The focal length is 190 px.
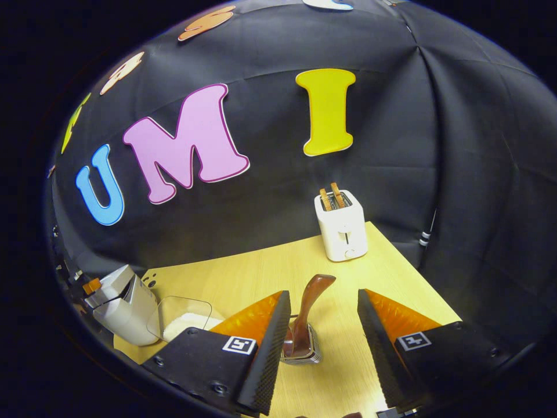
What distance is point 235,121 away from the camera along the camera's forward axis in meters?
0.427

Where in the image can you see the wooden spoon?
(308, 307)

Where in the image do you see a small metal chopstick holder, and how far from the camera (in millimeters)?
(301, 351), 191 millimeters

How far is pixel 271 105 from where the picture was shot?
414 millimetres

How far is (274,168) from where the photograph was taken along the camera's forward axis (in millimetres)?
514

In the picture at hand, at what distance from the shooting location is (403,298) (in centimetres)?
28.2

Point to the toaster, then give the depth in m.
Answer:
(342,226), 0.425 m

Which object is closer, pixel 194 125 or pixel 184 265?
pixel 194 125

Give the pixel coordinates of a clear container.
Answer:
(184, 317)

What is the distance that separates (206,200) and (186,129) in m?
0.242

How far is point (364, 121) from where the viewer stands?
451mm

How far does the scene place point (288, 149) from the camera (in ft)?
1.598

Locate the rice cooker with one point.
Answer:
[125, 307]

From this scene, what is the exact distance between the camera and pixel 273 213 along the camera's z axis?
601 mm

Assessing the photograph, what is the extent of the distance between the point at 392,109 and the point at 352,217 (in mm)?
401

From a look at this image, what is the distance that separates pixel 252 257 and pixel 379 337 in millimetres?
605

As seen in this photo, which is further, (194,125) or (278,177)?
(278,177)

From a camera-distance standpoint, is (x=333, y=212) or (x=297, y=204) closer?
(x=333, y=212)

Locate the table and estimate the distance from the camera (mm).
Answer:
[268,273], 535 mm

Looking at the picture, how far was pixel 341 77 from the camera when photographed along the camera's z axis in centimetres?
37.0

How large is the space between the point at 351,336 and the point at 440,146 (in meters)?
0.633

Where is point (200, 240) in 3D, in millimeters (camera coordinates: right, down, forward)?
(-292, 127, 639)

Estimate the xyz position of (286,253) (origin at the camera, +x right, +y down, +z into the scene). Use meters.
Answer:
(0.025, 0.166, 0.602)
